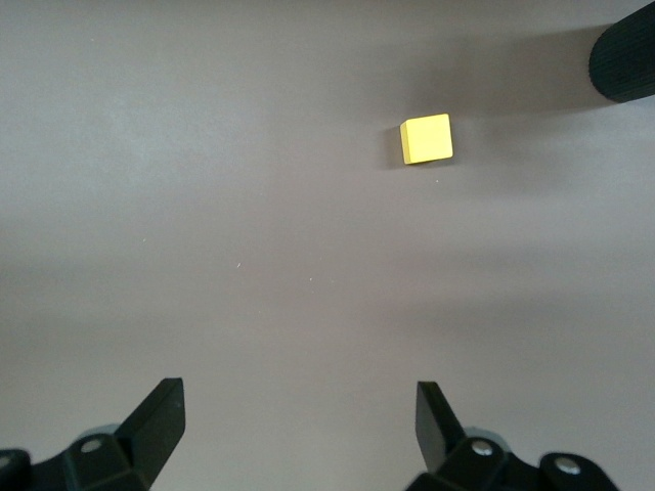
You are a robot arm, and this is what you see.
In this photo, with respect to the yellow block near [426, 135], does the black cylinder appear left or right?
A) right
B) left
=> A
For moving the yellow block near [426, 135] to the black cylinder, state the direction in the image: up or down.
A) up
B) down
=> A
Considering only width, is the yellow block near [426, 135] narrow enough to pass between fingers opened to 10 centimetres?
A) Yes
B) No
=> A
